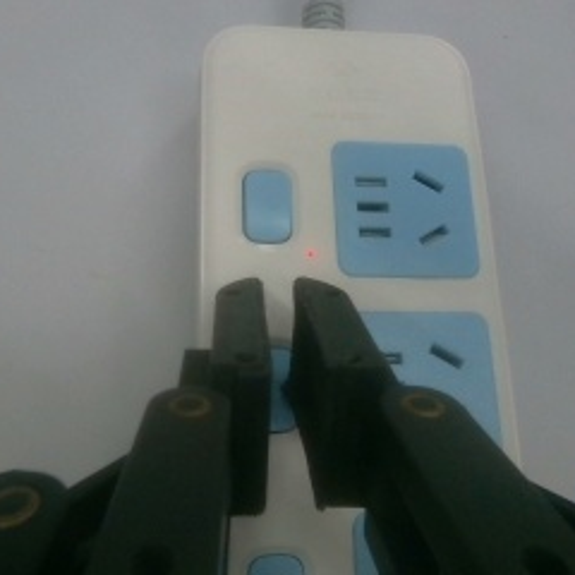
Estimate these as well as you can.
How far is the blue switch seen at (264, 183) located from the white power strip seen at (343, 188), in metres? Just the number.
0.019
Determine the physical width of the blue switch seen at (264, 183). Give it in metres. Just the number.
0.011
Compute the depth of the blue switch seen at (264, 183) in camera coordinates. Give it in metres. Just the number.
0.124
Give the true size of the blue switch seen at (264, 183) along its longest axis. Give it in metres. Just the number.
0.018
